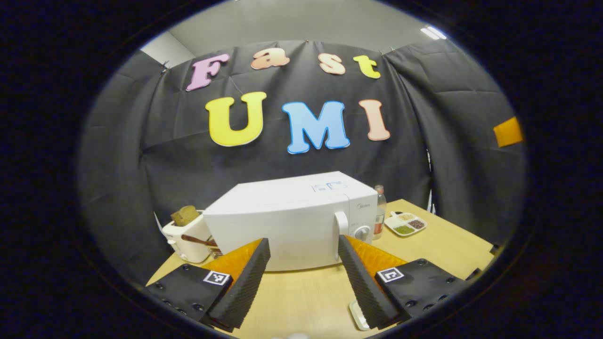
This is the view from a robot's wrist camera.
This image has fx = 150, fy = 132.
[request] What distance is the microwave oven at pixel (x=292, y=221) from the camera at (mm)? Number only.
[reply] 310
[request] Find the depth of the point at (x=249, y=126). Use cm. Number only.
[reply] 71.0
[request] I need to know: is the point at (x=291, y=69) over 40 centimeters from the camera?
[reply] Yes
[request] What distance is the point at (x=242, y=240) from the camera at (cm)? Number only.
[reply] 31.1
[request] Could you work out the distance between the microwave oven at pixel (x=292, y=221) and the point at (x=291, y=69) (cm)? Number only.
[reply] 94.2
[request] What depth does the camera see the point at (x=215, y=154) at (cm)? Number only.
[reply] 66.8
